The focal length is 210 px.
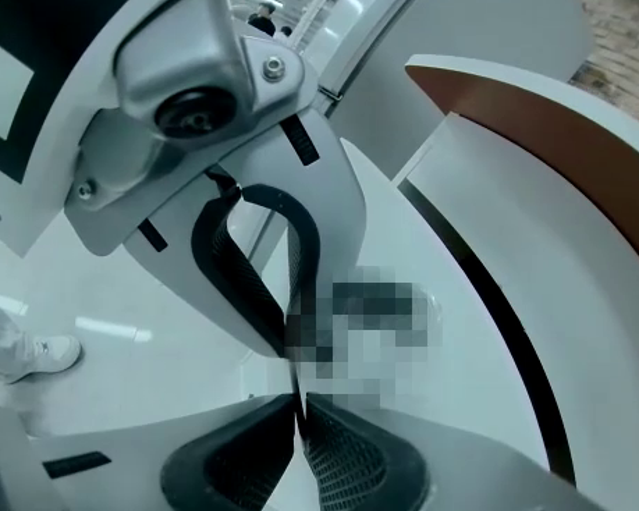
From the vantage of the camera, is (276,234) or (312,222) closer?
(312,222)

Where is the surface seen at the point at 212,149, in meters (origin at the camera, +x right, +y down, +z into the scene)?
(-0.044, -0.046, 0.079)

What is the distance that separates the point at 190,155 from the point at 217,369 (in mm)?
598

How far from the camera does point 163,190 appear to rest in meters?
0.082

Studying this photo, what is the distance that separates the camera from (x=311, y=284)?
0.370ft

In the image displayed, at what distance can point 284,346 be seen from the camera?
12.8 centimetres

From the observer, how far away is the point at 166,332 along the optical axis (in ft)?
1.661

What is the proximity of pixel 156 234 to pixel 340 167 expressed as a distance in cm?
9.7

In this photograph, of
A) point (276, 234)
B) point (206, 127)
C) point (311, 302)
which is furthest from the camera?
point (276, 234)

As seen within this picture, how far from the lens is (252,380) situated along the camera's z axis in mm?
450

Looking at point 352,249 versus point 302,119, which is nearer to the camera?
point 302,119

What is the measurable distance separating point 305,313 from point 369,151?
0.471 m

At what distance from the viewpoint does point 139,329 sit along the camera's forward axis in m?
0.478

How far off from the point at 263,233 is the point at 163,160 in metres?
0.557

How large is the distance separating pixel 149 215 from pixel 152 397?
641mm

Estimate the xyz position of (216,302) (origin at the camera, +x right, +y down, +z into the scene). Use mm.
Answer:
(-59, 26, 109)

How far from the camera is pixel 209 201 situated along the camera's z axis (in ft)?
0.311

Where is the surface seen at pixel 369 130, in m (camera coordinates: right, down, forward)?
(0.111, -0.276, 0.440)

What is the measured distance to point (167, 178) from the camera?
80 millimetres

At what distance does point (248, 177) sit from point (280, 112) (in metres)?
0.030

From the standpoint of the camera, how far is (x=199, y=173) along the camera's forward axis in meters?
0.085

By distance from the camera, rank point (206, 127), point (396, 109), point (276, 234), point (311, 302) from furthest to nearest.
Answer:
point (276, 234) → point (396, 109) → point (311, 302) → point (206, 127)

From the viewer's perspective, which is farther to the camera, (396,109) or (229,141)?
(396,109)
